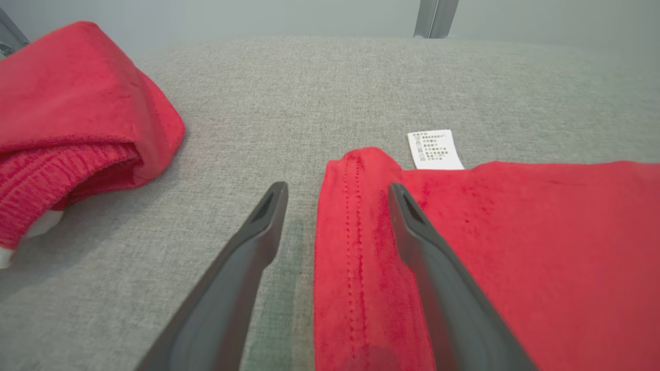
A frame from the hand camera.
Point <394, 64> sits 8.4 inches from the camera.
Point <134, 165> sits 5.2 inches from the camera.
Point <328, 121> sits 6.5 inches from the camera.
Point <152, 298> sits 4.2 inches from the camera.
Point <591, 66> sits 8.2 inches from the camera.
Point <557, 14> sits 18.2 inches from the camera.
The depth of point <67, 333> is 3.9 inches.
